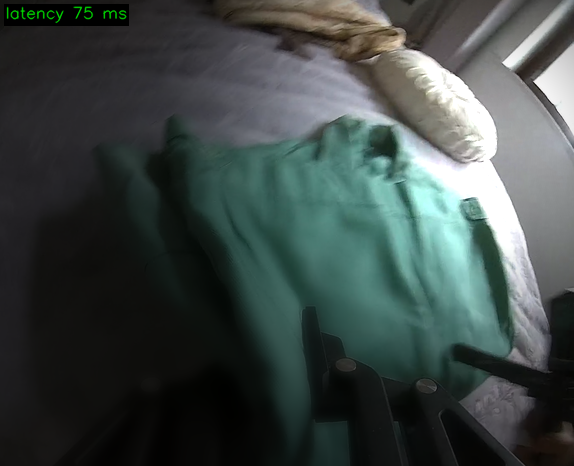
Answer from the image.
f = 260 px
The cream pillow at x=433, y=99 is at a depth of 40.6 centimeters.
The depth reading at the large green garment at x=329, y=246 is 22.0 centimeters.
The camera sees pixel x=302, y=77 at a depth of 37.7 centimeters.
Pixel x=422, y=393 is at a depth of 5.9 centimeters.
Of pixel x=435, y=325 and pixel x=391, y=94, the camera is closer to pixel x=435, y=325.
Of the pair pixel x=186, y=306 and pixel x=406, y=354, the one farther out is pixel x=406, y=354.
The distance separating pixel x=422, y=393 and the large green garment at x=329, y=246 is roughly 16.5 centimeters.
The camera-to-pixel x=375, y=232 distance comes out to 24.2 centimeters.
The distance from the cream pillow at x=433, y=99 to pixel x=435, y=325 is 43.1 centimeters.
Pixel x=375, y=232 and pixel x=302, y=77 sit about 29.9 centimeters from each other.
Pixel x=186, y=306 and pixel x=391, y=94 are 55.7 centimeters apart.
